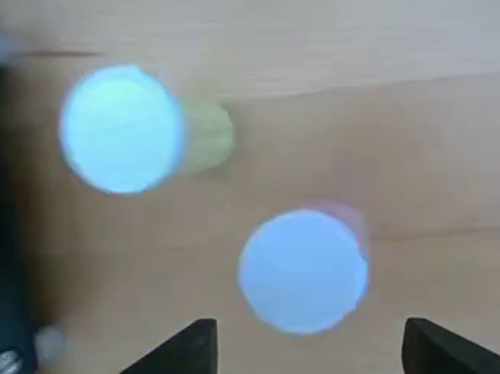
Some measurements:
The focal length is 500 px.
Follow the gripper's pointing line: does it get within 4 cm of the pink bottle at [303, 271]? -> yes
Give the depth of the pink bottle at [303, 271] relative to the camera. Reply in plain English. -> About 10.7 cm from the camera.
